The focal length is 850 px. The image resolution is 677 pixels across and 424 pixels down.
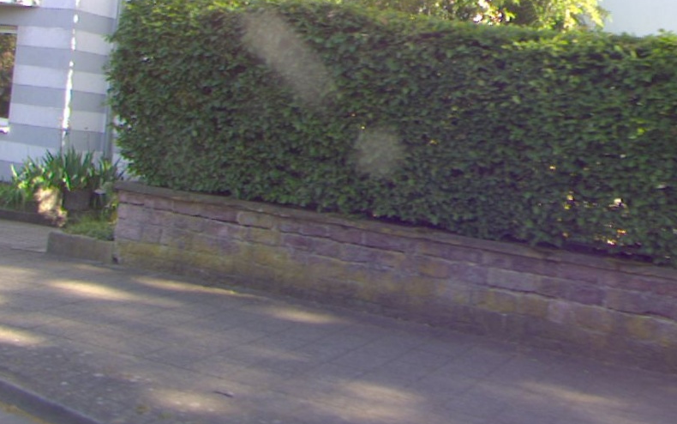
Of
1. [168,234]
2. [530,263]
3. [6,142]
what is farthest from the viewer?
[6,142]

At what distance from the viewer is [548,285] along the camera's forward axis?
5.80 m

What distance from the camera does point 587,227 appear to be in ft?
18.5

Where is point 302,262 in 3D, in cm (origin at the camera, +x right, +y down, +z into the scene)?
(-26, 37, 686)

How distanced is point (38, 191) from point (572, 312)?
8876 millimetres

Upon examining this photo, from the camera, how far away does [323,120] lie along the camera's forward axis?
261 inches

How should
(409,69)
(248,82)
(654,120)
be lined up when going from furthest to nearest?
1. (248,82)
2. (409,69)
3. (654,120)

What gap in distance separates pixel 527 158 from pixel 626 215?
79 cm

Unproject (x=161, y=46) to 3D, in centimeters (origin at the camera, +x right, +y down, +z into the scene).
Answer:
(-145, -134, 737)

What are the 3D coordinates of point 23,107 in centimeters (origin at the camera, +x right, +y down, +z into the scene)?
(-494, -163, 1448)

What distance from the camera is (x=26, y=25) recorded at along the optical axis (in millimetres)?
14403

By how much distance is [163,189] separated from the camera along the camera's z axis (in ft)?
25.1

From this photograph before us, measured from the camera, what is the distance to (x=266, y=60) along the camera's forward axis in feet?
22.5

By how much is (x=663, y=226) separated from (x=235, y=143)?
3.50 m

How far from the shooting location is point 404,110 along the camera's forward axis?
621 cm

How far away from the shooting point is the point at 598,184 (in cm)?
557

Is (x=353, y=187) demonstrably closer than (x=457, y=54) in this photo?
No

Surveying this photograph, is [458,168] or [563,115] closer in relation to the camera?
[563,115]

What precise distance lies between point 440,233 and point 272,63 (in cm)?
188

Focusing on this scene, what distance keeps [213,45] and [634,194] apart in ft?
12.0

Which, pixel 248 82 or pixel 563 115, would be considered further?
pixel 248 82

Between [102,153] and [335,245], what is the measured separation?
350 inches

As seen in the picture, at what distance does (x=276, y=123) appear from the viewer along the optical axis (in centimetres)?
681
